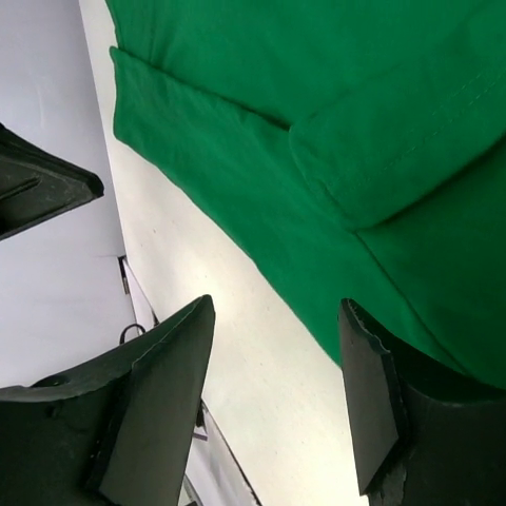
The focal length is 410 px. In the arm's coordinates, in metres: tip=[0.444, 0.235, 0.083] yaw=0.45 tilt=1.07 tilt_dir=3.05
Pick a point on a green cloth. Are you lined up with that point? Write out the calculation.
Green cloth: pixel (417, 160)
Where the gripper would land if lowered straight down: (389, 270)
Error right in the image ~ 0.015 m
Error up in the image ~ 0.049 m
Image right, in the arm's axes = (cos(yaw), sin(yaw)) = (cos(0.45), sin(0.45)) = (0.900, 0.435)
Image up, in the arm's axes = (-sin(yaw), cos(yaw)) = (-0.435, 0.900)
Move = error right * image right + error up * image up = 0.015 * (0.900, 0.435) + 0.049 * (-0.435, 0.900) = (-0.008, 0.051) m
New position = tip + move = (0.444, 0.235) + (-0.008, 0.051) = (0.436, 0.286) m
Length of the move = sqrt((-0.008)**2 + 0.051**2) = 0.052 m
Lined up (within 0.02 m)? 0.052 >= 0.02, so no
